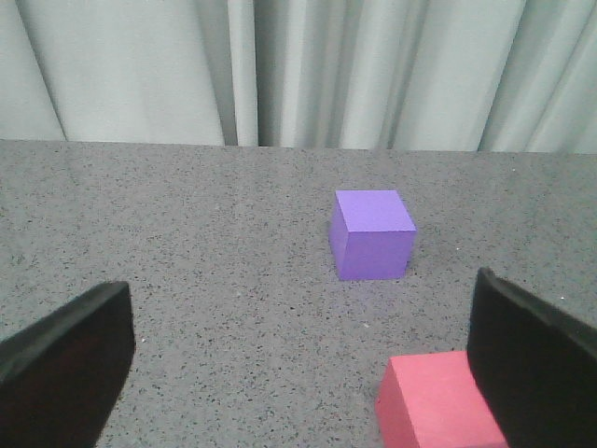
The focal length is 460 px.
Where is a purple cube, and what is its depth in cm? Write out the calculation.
Location: (371, 229)
Endpoints: (373, 190), (373, 278)
Size in pixels = 278 - 190 = 88 px
True size: about 8.2 cm
Distance from the camera = focal length * true size / size in pixels = 460 * 8.2 / 88 = 42.9 cm
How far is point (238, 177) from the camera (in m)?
0.542
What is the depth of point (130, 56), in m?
0.529
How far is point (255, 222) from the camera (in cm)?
47.8
